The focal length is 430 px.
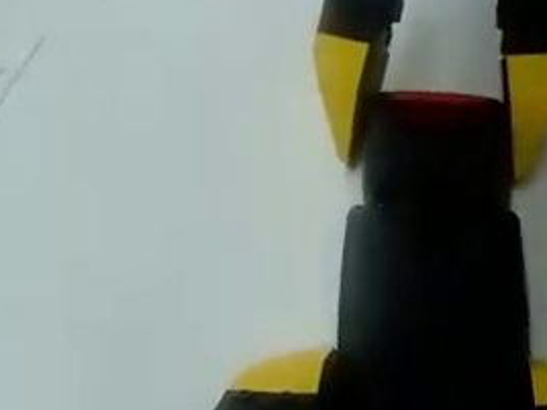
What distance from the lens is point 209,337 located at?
0.146 metres

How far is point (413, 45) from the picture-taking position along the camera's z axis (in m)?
0.193

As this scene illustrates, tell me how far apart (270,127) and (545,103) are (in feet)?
0.371

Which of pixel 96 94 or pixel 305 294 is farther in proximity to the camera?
pixel 96 94

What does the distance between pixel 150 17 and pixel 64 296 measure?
0.615 ft

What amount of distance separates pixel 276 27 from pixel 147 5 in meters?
0.117

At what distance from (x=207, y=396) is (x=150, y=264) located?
2.22 inches

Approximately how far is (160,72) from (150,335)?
142mm

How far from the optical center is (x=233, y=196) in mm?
173

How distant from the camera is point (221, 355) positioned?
14.2 centimetres

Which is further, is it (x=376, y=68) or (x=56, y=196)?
(x=56, y=196)

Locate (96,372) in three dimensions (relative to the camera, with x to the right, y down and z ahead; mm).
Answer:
(-73, 63, 150)

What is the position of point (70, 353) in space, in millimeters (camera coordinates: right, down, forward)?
(-87, 60, 157)

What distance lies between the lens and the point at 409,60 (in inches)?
7.43

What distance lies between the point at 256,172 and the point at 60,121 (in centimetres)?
13.9

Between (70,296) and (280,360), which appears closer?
(280,360)

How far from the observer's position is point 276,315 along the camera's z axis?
0.144 meters

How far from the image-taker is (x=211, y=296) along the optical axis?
154 mm

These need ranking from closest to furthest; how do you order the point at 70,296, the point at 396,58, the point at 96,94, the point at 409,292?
the point at 409,292
the point at 70,296
the point at 396,58
the point at 96,94

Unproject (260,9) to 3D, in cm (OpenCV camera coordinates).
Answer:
(-1.3, -11.4, 23.9)

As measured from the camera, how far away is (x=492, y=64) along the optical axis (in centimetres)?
17.5

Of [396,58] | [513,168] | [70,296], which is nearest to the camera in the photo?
[513,168]

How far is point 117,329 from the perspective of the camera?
6.18 inches
